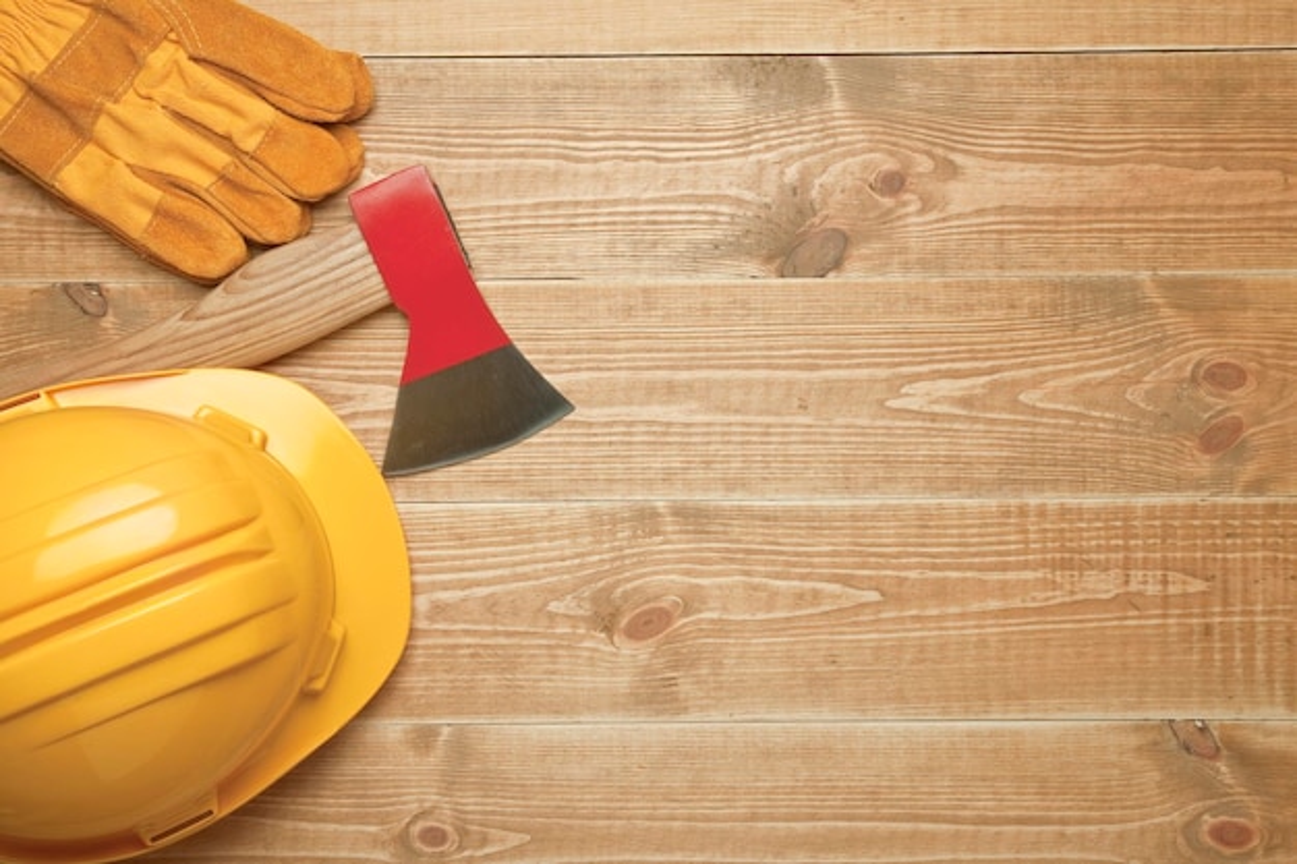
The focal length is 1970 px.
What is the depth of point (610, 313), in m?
1.001
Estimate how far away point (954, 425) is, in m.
1.002
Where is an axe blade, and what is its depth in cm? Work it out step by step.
Position in the image: (446, 336)
Opposite edges: (392, 175), (483, 452)
Span in the image = sqrt((483 - 392)^2 + (452 - 175)^2) = 292 px
Real span ≈ 14.5 cm
Distance from the camera = focal length * real span / span in the image = 1970 * 14.5 / 292 = 97.8 cm
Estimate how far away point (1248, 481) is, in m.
1.004
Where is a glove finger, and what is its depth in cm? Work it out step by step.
Position in the image: (253, 127)
Opposite edges: (146, 67), (351, 181)
Span in the image = sqrt((351 - 146)^2 + (181 - 67)^2) = 235 px
Real span ≈ 11.5 cm
Distance from the camera = focal length * real span / span in the image = 1970 * 11.5 / 235 = 96.4 cm
